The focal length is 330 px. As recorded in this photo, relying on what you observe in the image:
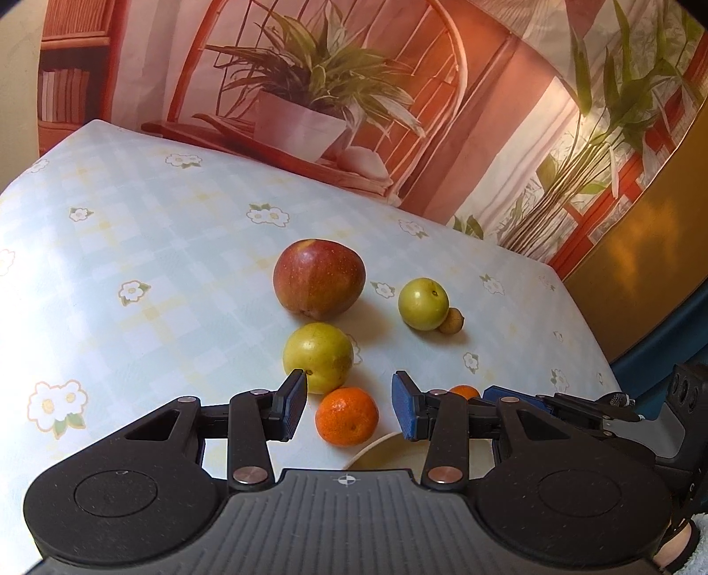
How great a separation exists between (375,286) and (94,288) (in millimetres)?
252

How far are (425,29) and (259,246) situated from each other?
374 mm

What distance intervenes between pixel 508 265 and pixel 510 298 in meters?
0.098

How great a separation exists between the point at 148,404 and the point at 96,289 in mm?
101

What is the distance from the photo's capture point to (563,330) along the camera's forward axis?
448mm

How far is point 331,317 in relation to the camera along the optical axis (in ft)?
0.827

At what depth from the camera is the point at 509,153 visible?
48.9 centimetres

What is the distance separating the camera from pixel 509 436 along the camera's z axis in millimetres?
71

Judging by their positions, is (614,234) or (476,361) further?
(614,234)

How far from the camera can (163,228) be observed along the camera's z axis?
0.259 m

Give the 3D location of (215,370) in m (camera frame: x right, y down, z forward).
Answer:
(-0.087, 0.047, 0.204)

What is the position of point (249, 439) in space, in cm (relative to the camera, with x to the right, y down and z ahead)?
(-2.4, 3.5, 7.4)

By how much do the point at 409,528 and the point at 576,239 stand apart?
2.614ft

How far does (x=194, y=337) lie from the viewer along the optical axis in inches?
8.34

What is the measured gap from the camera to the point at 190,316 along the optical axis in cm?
21.9

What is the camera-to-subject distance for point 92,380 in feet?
0.517

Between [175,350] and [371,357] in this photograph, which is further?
[371,357]

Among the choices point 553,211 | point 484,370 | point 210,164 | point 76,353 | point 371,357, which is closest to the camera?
point 76,353

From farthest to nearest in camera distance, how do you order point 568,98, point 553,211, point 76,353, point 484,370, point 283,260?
point 553,211 → point 568,98 → point 484,370 → point 283,260 → point 76,353

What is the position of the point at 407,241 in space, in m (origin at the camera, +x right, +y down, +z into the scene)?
(0.076, -0.073, 0.408)

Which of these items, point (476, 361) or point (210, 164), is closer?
point (476, 361)

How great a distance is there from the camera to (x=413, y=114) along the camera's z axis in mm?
437

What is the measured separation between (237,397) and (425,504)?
68 millimetres
